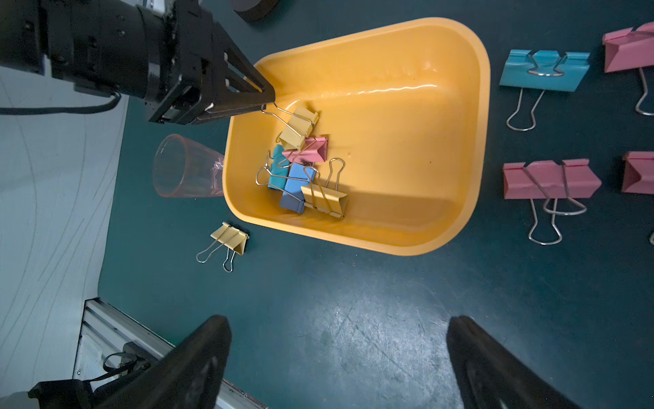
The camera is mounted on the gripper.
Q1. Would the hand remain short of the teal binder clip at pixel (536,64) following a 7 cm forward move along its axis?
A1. Yep

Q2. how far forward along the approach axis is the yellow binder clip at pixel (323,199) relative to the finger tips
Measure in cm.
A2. 15.9 cm

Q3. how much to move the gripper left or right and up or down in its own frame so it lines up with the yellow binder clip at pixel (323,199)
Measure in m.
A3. 0.012 m to the left; 0.022 m down

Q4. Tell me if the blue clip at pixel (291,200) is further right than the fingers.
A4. Nope

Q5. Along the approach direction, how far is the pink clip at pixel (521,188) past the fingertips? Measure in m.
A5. 0.097 m

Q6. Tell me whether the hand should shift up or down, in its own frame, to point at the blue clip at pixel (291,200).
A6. Down

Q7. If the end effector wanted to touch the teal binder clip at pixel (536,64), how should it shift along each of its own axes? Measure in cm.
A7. 15.8 cm to the right; 9.6 cm up; 14.4 cm forward

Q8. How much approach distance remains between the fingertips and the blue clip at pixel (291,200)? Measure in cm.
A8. 17.9 cm

